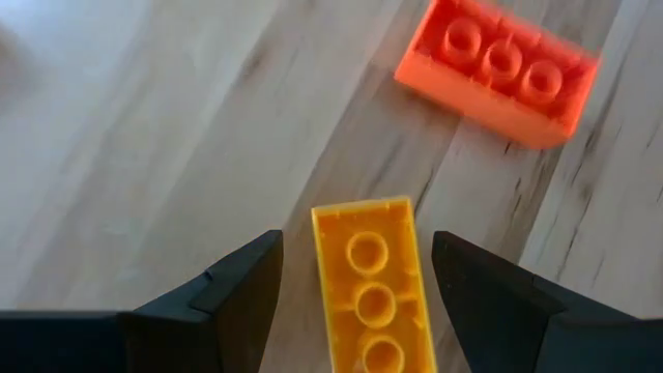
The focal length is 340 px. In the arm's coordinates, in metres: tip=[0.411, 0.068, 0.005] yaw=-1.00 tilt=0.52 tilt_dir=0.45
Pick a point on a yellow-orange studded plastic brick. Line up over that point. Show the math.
Yellow-orange studded plastic brick: at (374, 287)
Where the gripper would land: (364, 248)
Gap right in the picture ~ 0.002 m
Gap up in the picture ~ -0.012 m
Picture right, in the arm's axes = (cos(yaw), sin(yaw)) = (cos(-1.00), sin(-1.00)) = (0.540, -0.841)
Picture up, in the arm's axes = (-sin(yaw), cos(yaw)) = (0.841, 0.540)
Move = gap right * picture right + gap up * picture up = 0.002 * (0.540, -0.841) + (-0.012) * (0.841, 0.540) = (-0.009, -0.008) m
Goal = tip + move = (0.411, 0.068) + (-0.009, -0.008) = (0.402, 0.060) m
Distance to move = sqrt((-0.009)**2 + (-0.008)**2) = 0.012 m
Lined up already (within 0.02 m)? 0.012 < 0.02, so yes
